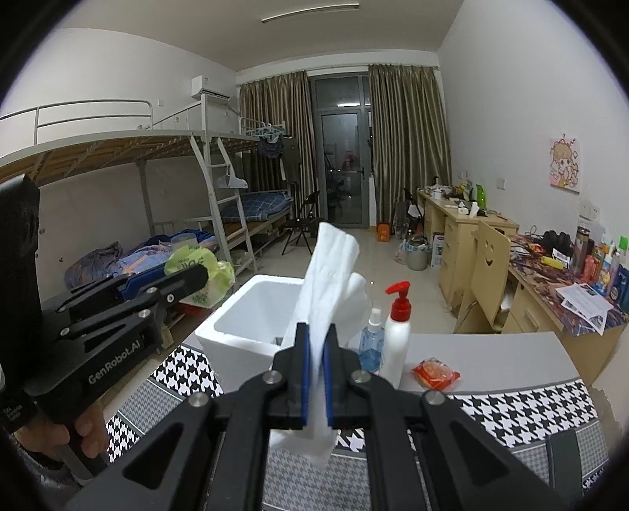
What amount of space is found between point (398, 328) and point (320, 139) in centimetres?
382.3

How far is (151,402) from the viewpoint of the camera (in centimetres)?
32.0

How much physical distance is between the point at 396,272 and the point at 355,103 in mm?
2734

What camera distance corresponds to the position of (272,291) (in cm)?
40.9

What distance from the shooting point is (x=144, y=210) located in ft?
6.688

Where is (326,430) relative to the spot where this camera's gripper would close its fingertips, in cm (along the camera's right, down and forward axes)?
(0.5, 4.6, -2.8)

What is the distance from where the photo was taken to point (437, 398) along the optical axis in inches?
2.45

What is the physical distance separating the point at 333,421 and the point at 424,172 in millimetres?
3777

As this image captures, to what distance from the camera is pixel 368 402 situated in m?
0.068

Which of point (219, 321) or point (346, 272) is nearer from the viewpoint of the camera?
point (346, 272)

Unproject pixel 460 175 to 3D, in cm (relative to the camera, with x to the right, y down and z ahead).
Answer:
(192.4, -121.9, 261.0)

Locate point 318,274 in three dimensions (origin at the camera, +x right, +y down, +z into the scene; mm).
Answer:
(2, 4, 131)

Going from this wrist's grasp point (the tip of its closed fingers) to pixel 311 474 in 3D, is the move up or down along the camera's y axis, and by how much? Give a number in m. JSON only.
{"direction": "down", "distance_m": 0.235}

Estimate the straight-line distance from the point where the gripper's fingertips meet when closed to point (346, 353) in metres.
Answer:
0.033

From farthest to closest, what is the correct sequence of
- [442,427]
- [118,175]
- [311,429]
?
[118,175]
[311,429]
[442,427]

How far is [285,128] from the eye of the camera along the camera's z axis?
3332 mm

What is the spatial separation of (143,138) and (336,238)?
174.6 cm

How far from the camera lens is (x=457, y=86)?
1.986m

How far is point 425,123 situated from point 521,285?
3.209 m

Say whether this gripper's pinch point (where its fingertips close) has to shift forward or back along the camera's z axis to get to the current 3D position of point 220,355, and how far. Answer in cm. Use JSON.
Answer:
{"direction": "forward", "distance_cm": 14.6}

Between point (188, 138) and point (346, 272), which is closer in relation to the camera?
point (346, 272)

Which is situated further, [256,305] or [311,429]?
[256,305]

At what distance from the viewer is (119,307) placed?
98 millimetres

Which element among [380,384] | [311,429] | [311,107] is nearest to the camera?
[380,384]

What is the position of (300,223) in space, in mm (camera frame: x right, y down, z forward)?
(-190, -561, 3051)

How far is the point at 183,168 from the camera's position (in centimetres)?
251.3

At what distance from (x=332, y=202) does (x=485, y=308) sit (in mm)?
3248
